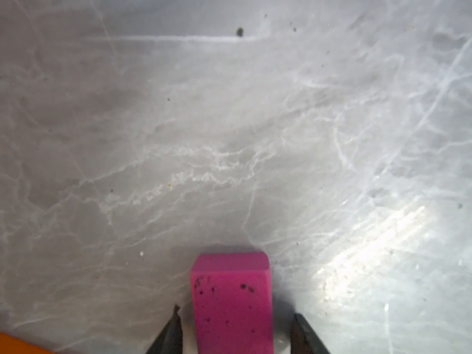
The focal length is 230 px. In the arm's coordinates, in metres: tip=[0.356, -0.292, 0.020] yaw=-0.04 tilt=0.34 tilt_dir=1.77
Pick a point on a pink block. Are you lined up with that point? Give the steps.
Pink block: at (230, 280)
Spot straight below the gripper: (238, 327)
Error right in the image: about -0.002 m
Error up in the image: about 0.026 m
Image right, in the arm's axes = (cos(yaw), sin(yaw)) = (cos(-0.04), sin(-0.04)) = (0.999, -0.040)
Image up, in the arm's axes = (-sin(yaw), cos(yaw)) = (0.040, 0.999)
Move = error right * image right + error up * image up = -0.002 * (0.999, -0.040) + 0.026 * (0.040, 0.999) = (-0.001, 0.026) m
Goal = tip + move = (0.356, -0.292) + (-0.001, 0.026) = (0.355, -0.266) m
Length of the move = sqrt((-0.001)^2 + 0.026^2) = 0.026 m
Lined up (within 0.02 m)? 0.026 >= 0.02, so no
